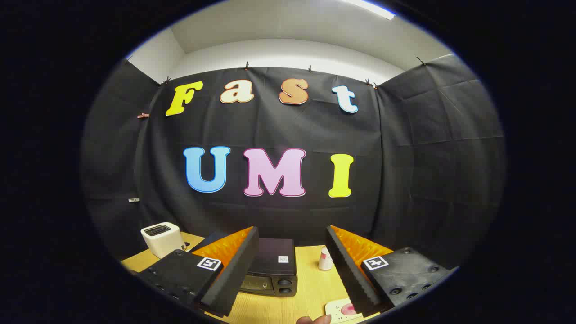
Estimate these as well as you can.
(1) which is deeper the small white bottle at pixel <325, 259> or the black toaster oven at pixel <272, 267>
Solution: The small white bottle
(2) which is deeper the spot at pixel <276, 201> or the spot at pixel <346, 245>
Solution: The spot at pixel <276, 201>
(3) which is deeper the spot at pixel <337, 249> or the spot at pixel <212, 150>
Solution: The spot at pixel <212, 150>
